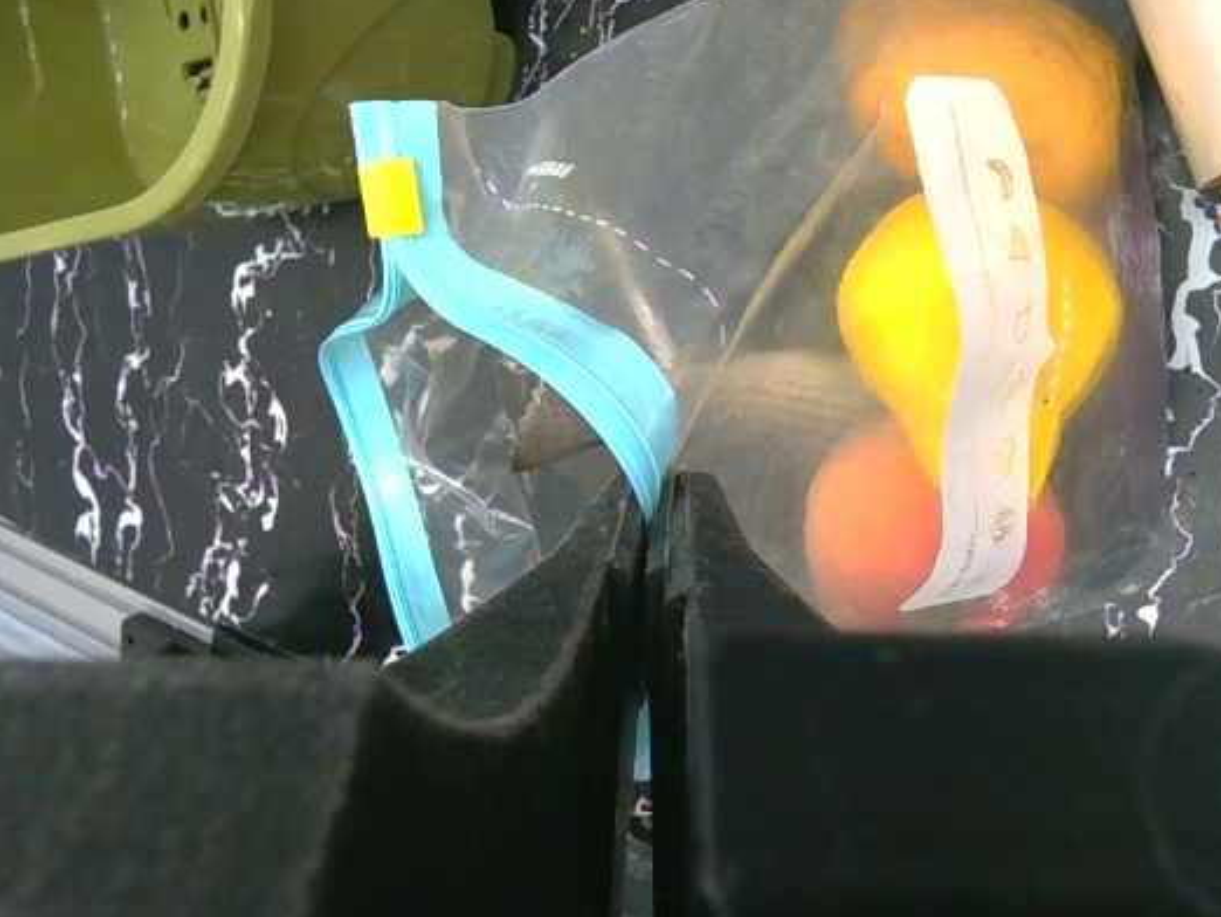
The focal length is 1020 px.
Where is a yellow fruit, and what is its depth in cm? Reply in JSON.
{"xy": [897, 298], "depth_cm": 20.4}
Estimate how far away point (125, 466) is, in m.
0.61
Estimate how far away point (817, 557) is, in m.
0.19
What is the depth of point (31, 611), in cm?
67.8
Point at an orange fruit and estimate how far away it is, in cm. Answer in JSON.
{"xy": [939, 17], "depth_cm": 24.2}
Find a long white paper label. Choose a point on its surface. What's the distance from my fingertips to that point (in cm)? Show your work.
Where the fingertips would meet: at (653, 490), depth ≈ 14.9 cm
Long white paper label: at (967, 141), depth ≈ 22.1 cm
Forward = object depth − fingertip depth = 22.1 − 14.9 = 7.2 cm
Right of the fingertips ≈ 6.4 cm
Down from the fingertips ≈ -6.8 cm
Total distance = √(forward² + right² + down²) = √(7.2² + 6.4² + (-6.8)²) = 11.8 cm
